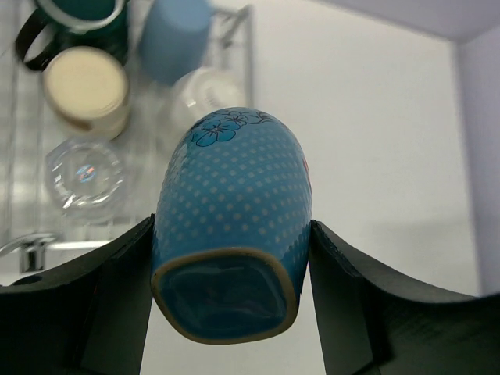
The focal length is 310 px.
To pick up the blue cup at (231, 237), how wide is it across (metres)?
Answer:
0.06m
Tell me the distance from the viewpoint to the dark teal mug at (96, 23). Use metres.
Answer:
0.27m
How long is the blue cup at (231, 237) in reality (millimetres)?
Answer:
109mm
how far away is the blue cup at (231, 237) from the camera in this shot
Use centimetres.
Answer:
10cm
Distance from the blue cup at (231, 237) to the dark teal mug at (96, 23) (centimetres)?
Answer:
27cm
